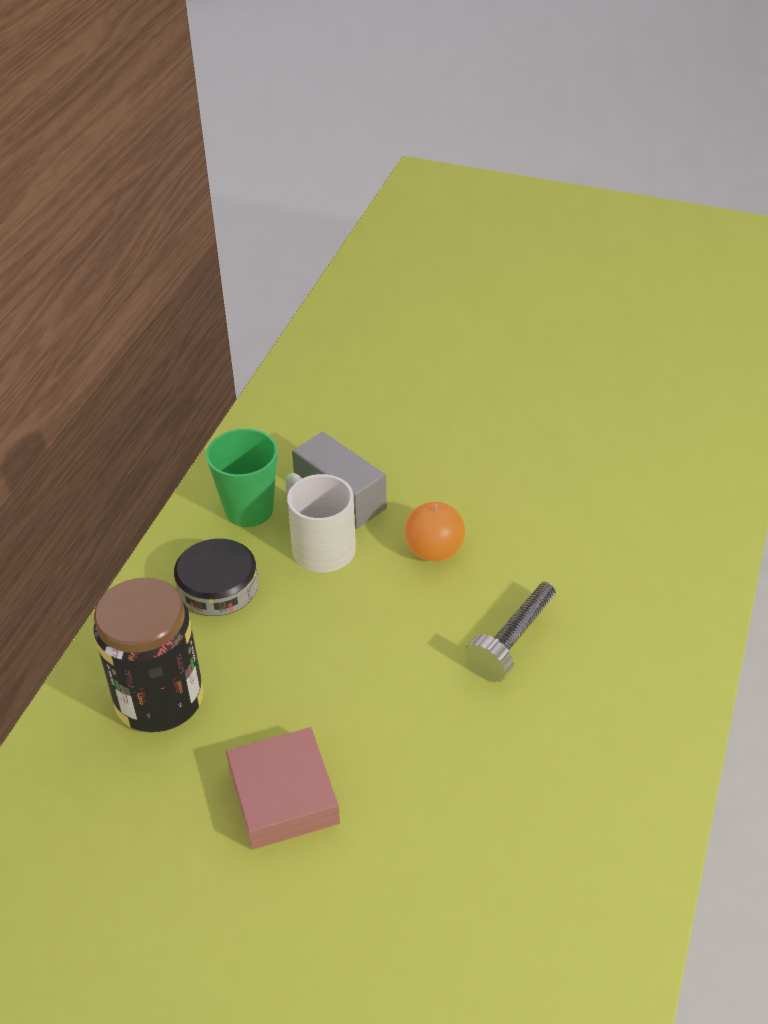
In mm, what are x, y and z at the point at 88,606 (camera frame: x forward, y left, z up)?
(2054, 490, -157)

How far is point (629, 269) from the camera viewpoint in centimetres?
171.0

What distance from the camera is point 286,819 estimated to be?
107.0 cm

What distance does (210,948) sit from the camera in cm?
102.1

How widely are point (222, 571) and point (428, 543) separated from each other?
0.215 metres

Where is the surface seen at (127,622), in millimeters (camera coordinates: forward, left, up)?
(1096, 227, -98)

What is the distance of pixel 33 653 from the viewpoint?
1914 mm

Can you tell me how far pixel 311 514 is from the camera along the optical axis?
1.344 metres

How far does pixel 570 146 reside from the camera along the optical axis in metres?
3.623

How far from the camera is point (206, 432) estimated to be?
2355 mm

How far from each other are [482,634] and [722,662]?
24.3 cm

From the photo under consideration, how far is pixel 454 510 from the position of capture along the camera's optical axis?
51.42 inches

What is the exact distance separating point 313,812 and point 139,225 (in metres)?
1.149

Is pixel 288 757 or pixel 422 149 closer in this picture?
pixel 288 757

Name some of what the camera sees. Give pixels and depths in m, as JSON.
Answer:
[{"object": "box", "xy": [282, 788], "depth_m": 1.092}, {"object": "cup", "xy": [244, 490], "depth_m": 1.316}]

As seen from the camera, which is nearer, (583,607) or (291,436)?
(583,607)

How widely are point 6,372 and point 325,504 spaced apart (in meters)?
0.583
